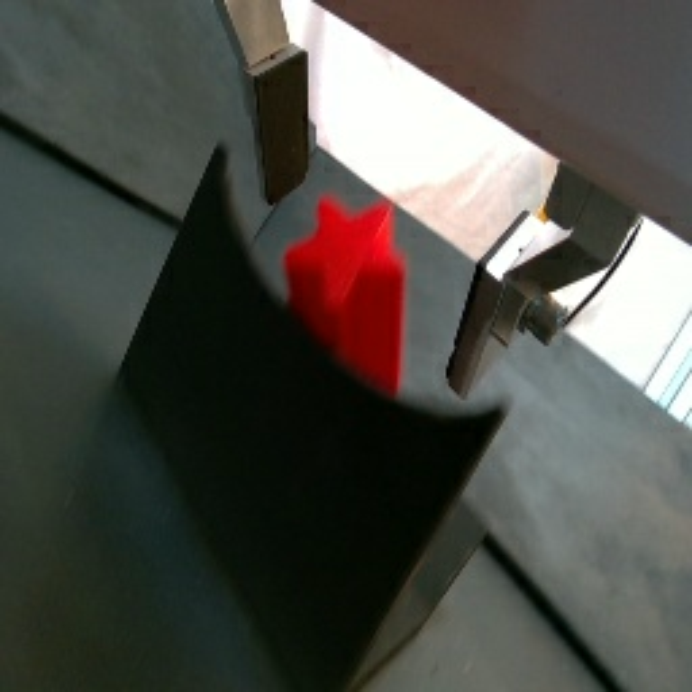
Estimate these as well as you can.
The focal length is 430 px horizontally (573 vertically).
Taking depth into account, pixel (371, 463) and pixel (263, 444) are 3 centimetres apart.
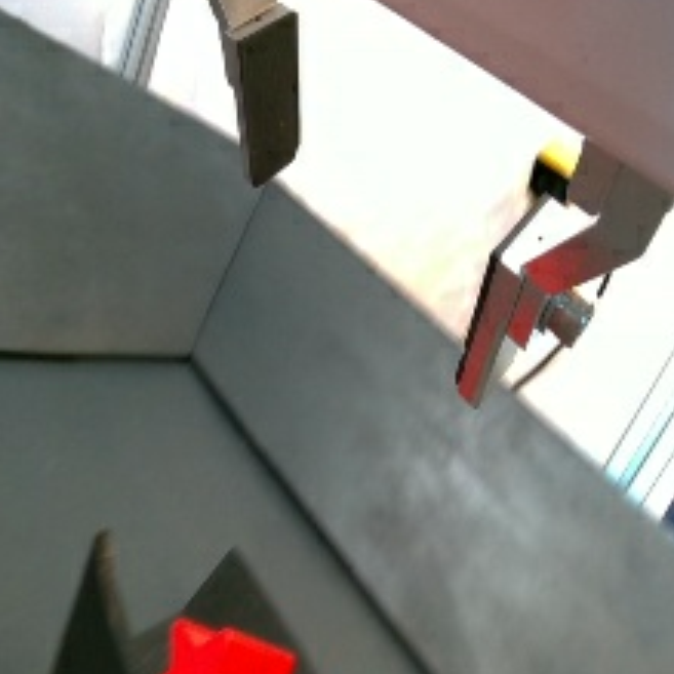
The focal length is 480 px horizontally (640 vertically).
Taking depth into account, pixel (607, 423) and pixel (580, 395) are 3 centimetres apart.
